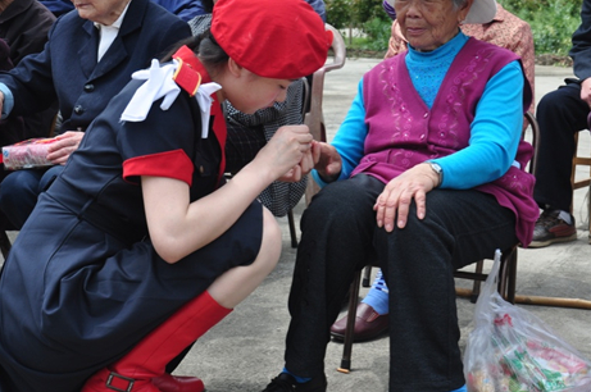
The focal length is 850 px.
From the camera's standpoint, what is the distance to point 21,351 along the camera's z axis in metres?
2.53

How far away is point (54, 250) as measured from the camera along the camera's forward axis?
2542 mm

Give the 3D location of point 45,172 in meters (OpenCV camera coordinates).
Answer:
(-1.09, -0.10, 3.76)

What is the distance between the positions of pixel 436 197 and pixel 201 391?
1.04 meters

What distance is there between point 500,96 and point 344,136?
62cm

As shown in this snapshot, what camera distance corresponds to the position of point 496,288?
298 cm

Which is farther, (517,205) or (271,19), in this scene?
(517,205)

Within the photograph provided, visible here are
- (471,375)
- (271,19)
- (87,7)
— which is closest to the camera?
(271,19)

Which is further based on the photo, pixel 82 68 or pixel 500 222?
pixel 82 68

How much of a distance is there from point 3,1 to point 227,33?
8.83 ft

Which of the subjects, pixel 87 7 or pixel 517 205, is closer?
pixel 517 205

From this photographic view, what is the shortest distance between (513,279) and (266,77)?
5.03 feet

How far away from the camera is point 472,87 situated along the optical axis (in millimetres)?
2920

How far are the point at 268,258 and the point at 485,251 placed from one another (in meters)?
0.79

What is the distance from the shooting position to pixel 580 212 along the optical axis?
18.6 ft

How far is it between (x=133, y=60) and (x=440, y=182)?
5.01 feet

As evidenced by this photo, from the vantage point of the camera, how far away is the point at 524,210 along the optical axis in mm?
2962

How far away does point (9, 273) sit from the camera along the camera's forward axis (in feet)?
8.57

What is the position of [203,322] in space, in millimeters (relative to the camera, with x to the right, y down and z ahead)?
(-275, 376, 2571)

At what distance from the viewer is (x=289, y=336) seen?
9.24ft

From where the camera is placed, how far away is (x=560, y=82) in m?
12.8

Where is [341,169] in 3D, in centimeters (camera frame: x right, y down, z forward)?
(17, -10, 311)

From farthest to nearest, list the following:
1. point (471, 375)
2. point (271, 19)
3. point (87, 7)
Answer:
point (87, 7)
point (471, 375)
point (271, 19)
